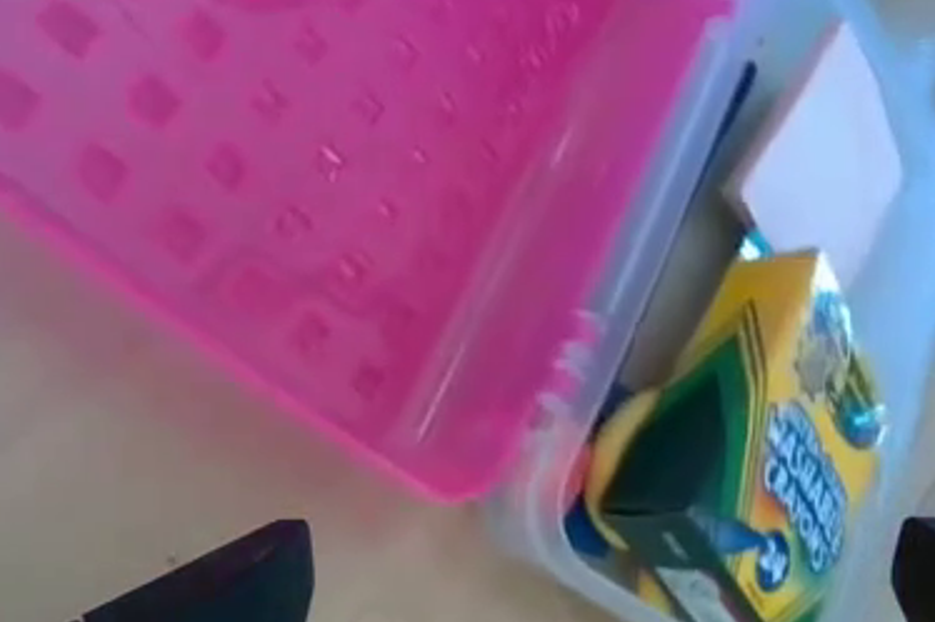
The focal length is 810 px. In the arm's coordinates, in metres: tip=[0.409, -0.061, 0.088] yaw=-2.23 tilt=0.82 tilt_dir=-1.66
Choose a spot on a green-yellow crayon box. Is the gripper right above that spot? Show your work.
Green-yellow crayon box: pixel (753, 473)
Spot straight below the gripper: (294, 527)
Offset right in the image ≈ 0.094 m
Offset up in the image ≈ 0.011 m
Image right, in the arm's axes = (cos(yaw), sin(yaw)) = (cos(-2.23), sin(-2.23)) = (-0.612, -0.790)
Image up, in the arm's axes = (-sin(yaw), cos(yaw)) = (0.790, -0.612)
Move = offset right × image right + offset up × image up = 0.094 × (-0.612, -0.790) + 0.011 × (0.790, -0.612) = (-0.049, -0.081) m
Goal = tip + move = (0.409, -0.061) + (-0.049, -0.081) = (0.360, -0.142) m
Length of the move = √((-0.049)² + (-0.081)²) = 0.095 m
Lined up (within 0.02 m)? 0.095 ≥ 0.02, so no
